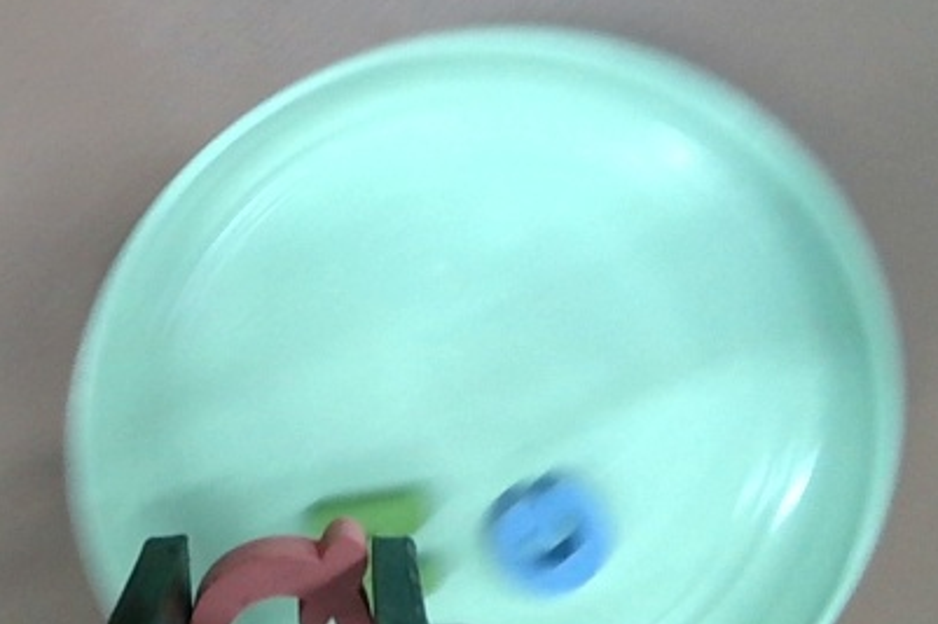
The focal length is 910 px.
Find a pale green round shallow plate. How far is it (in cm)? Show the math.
Pixel: (480, 262)
Edges: (112, 270), (899, 427)
Size in pixels = sqrt((899 - 112)**2 + (427 - 270)**2) = 803 px
Physical size ~ 18.9 cm
Distance = focal length * physical size / size in pixels = 910 * 18.9 / 803 = 21.4 cm
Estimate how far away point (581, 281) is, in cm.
23.0
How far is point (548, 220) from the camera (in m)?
0.228
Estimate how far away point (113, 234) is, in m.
0.233
